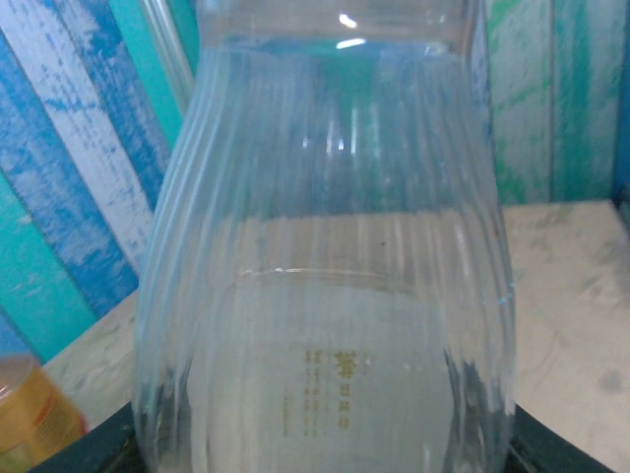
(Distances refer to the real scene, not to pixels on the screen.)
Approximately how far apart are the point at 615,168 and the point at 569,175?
0.192ft

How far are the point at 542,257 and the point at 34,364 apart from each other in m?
0.518

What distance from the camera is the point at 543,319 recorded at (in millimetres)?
375

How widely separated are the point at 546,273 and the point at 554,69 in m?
0.302

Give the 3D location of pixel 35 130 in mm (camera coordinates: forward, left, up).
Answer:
(548, 405, 153)

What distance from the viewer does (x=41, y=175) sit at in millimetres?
551

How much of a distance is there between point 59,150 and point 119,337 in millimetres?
297

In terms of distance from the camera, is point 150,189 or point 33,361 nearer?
point 33,361

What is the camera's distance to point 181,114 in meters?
0.793

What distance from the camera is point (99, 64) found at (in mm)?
638

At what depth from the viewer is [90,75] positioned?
2.039 feet

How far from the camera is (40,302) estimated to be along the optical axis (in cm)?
54.0

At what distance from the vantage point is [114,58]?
0.661 meters

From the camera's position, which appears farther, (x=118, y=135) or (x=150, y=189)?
(x=150, y=189)

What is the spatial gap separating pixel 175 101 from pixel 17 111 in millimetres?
299

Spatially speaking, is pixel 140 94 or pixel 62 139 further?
pixel 140 94

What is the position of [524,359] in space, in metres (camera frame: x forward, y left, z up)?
(0.341, -0.186, -0.109)

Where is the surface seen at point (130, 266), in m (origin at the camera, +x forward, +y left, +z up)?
(0.672, 0.327, -0.052)

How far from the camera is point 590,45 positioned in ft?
1.661

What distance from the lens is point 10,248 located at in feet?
1.679

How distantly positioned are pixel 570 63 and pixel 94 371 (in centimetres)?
75.1

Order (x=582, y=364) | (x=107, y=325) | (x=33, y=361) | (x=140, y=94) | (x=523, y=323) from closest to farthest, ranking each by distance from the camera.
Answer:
(x=33, y=361)
(x=582, y=364)
(x=523, y=323)
(x=107, y=325)
(x=140, y=94)

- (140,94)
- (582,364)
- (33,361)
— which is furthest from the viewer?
(140,94)
